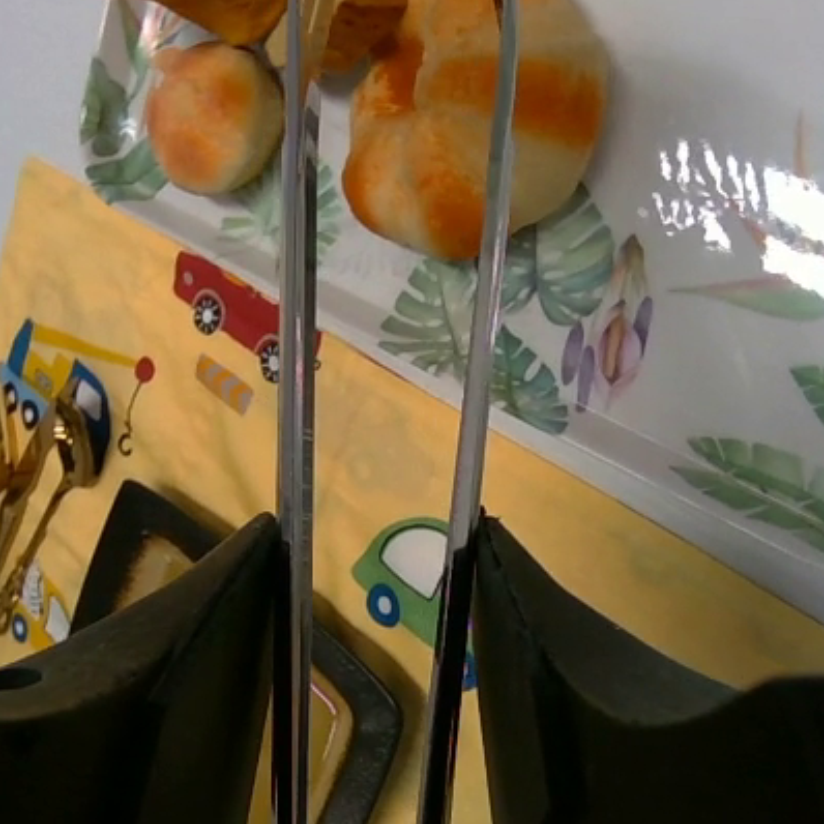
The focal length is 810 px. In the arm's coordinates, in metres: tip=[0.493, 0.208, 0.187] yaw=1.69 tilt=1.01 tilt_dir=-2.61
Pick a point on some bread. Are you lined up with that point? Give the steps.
Bread: at (547, 92)
Going straight down, the gripper lands at: (648, 492)
Gap right in the image ≈ -0.015 m
Gap up in the image ≈ 0.127 m
Image right, in the arm's axes = (cos(yaw), sin(yaw)) = (cos(1.69), sin(1.69)) = (-0.119, 0.993)
Image up, in the arm's axes = (-sin(yaw), cos(yaw)) = (-0.993, -0.119)
Move = gap right × image right + gap up × image up = -0.015 × (-0.119, 0.993) + 0.127 × (-0.993, -0.119) = (-0.124, -0.030) m
Target = tip + move = (0.493, 0.208) + (-0.124, -0.030) = (0.369, 0.178) m
Length of the move = √((-0.124)² + (-0.030)²) = 0.128 m
Lined up (within 0.02 m)? 0.128 ≥ 0.02, so no
